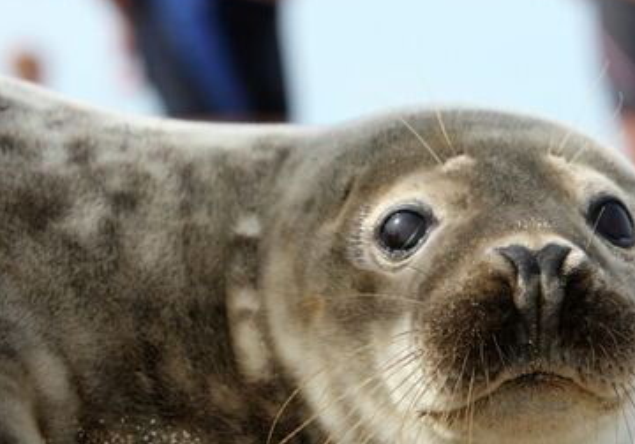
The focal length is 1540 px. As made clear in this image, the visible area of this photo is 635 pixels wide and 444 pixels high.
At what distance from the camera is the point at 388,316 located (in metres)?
2.26

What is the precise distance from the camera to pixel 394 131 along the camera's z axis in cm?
251

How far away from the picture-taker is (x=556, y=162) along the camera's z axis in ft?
7.94

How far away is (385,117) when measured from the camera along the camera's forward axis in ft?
8.47

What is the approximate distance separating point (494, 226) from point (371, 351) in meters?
0.26

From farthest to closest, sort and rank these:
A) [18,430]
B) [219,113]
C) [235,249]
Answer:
[219,113] > [235,249] > [18,430]

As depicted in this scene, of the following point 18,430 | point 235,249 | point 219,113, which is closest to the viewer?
point 18,430

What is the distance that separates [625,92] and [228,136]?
3.61 metres

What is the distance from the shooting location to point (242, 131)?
2585mm

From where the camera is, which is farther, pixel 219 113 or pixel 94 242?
pixel 219 113

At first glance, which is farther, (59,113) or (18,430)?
(59,113)

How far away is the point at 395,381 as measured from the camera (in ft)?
7.27

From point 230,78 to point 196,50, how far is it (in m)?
0.17

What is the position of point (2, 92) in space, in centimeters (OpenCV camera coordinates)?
(-49, -20, 242)

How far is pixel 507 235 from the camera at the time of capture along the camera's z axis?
2.15 meters

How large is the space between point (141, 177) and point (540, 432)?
2.39ft

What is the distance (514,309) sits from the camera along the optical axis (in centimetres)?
205

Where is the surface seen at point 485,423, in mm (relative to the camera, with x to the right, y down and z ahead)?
(235, 282, 2131)

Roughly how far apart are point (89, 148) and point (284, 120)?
3325 mm

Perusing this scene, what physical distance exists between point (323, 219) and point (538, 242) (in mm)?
404

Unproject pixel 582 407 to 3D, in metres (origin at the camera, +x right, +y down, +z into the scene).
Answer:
(0.37, 0.26, 2.15)

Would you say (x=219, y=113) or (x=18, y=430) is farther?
(x=219, y=113)

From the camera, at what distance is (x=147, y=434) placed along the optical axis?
86.1 inches
